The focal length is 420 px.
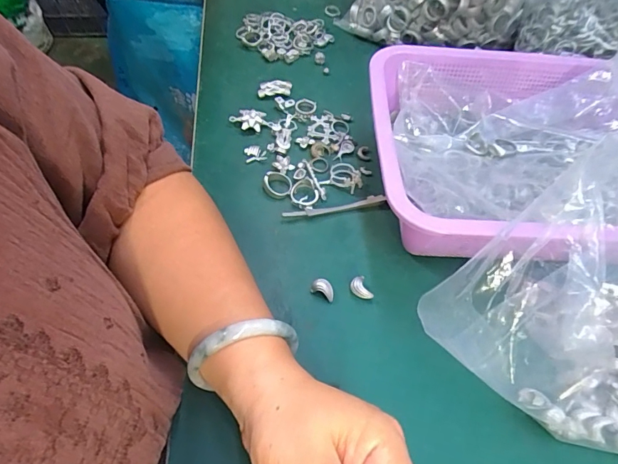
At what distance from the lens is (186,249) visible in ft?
0.904

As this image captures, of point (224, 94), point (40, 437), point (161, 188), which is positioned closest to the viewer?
point (40, 437)

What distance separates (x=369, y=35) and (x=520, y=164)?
280 millimetres

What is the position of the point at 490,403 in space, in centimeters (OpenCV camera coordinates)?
(12.7, 12.0, 29.4)

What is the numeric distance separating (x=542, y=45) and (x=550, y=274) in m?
0.341

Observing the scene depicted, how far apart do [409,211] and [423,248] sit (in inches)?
2.28

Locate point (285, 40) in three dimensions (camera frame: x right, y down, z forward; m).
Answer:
(-0.029, -0.239, 0.527)

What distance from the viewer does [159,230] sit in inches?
11.04

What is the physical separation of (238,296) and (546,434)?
0.227 m

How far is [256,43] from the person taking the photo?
0.516 m

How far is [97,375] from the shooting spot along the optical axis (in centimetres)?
19.0

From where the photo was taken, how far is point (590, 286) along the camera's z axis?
0.266 metres

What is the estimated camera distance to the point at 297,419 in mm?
202

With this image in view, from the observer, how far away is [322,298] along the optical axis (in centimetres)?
33.5

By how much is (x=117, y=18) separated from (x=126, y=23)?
0.105ft

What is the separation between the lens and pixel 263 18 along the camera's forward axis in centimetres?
54.9

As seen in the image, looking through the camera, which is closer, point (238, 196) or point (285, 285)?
point (285, 285)

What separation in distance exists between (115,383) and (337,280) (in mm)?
186

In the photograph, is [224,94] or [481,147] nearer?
[481,147]

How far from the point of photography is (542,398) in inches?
11.01

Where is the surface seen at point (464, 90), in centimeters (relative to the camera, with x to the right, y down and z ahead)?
(15.6, -14.2, 42.4)

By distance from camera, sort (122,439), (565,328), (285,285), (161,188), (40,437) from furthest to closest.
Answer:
1. (285,285)
2. (161,188)
3. (565,328)
4. (122,439)
5. (40,437)

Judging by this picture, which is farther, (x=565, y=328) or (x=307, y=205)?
(x=307, y=205)
